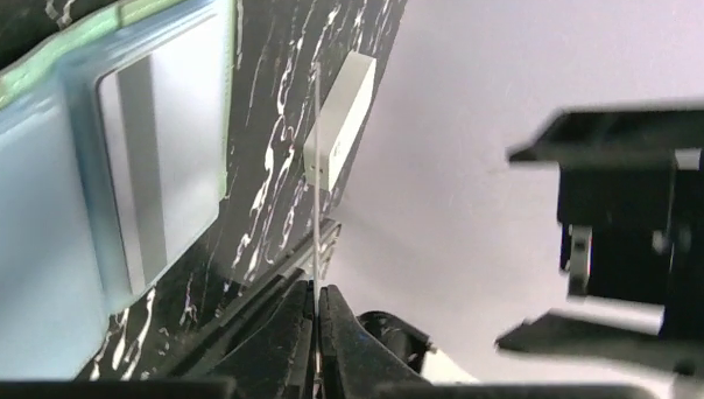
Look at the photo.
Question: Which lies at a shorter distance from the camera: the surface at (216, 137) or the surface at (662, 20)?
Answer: The surface at (216, 137), it seems.

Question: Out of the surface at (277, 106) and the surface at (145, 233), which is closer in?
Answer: The closer one is the surface at (145, 233).

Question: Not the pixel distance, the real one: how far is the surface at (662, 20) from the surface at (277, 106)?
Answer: Around 21.7 in, point to point.

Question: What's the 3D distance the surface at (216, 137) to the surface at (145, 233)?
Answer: About 1.8 in, straight-line.

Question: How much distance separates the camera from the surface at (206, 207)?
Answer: Roughly 8.0 in.

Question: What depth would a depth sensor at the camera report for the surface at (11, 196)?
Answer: Estimated at 4.1 in.

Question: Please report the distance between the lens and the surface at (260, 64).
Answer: 9.6 in or so.

